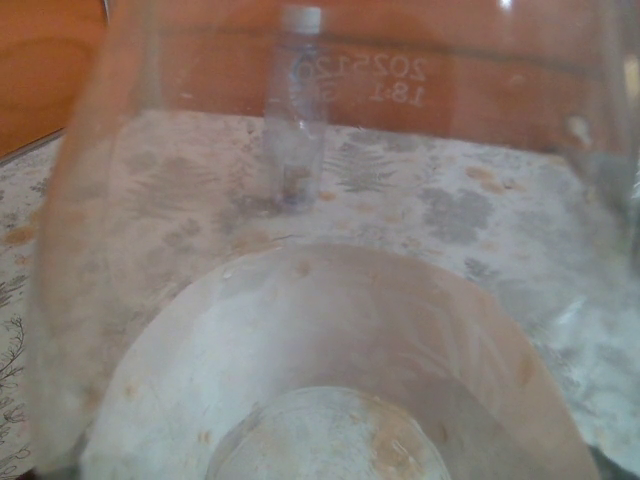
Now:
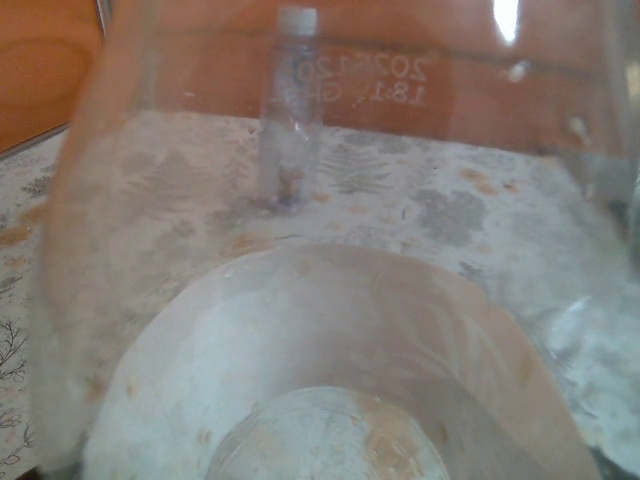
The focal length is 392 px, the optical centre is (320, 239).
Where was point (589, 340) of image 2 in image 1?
[592, 340]
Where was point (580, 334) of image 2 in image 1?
[584, 334]
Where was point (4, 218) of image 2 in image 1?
[14, 217]
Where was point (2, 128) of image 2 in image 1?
[12, 128]
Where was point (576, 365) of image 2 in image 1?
[578, 365]
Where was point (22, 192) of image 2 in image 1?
[32, 191]
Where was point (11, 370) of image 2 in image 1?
[21, 366]
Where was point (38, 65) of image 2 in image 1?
[46, 66]
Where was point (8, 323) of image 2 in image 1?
[18, 320]
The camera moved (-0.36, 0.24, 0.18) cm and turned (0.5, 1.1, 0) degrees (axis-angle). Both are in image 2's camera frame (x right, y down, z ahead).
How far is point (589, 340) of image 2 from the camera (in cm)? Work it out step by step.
Same point in image 1: (592, 340)
Lens distortion: small
Without the rotation = (592, 340) rotated by (-0.5, -1.1, 0) degrees = (582, 342)
Parallax in x = 582 - 589 = -7 px, too small to triangulate
Depth by eye: about 28.4 cm
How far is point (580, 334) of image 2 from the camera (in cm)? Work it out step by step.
Same point in image 1: (584, 334)
Lens distortion: small
Without the rotation = (584, 334) rotated by (-0.5, -1.1, 0) degrees = (574, 336)
Parallax in x = 574 - 580 = -6 px, too small to triangulate
Depth by eye: about 28.8 cm
